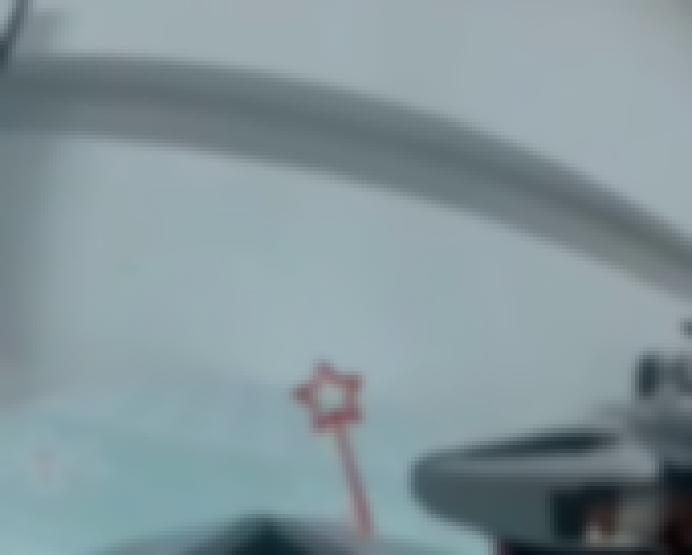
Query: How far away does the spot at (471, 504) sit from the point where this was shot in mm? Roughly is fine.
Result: 142 mm
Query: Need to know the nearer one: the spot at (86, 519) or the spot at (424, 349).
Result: the spot at (86, 519)
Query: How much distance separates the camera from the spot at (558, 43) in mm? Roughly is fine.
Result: 1052 mm
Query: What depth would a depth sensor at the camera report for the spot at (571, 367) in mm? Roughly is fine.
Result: 1198 mm
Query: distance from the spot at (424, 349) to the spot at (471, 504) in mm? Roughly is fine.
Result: 942 mm
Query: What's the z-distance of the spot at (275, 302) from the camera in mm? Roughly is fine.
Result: 967 mm
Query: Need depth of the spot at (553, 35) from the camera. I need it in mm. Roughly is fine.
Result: 1050 mm
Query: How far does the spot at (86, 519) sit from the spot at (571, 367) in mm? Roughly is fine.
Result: 1384 mm
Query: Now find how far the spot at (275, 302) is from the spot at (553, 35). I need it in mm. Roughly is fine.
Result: 1170 mm
